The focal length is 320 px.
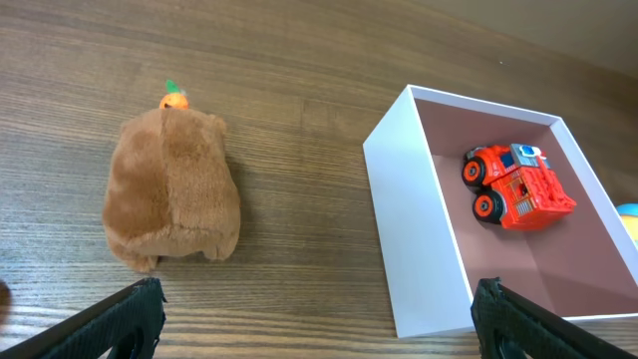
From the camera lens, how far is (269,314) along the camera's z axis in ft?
0.771

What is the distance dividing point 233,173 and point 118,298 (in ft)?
0.686

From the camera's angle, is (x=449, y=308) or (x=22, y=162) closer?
(x=449, y=308)

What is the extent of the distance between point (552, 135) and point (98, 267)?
0.412 m

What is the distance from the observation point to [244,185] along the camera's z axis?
279 millimetres

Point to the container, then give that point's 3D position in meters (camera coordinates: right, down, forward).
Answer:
(419, 239), at (0.073, 0.043, 0.235)

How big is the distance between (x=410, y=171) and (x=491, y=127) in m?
0.133

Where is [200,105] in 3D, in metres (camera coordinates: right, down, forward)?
(-0.112, -0.071, 0.306)

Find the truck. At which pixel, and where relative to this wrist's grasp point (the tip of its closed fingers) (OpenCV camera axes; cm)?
(514,186), offset (19.0, -2.7, 21.5)

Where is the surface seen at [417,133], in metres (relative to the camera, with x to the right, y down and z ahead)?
(0.075, -0.036, 0.247)

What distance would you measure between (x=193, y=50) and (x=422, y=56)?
0.315 metres

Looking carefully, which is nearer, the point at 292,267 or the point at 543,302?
the point at 292,267

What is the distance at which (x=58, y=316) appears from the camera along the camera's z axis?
19.6 centimetres

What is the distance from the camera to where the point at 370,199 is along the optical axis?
0.314 meters

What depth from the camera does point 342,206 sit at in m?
0.300

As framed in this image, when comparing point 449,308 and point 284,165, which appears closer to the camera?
point 449,308

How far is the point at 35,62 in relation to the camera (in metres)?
0.273

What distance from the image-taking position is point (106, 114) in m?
0.270

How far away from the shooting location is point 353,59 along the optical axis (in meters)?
0.414
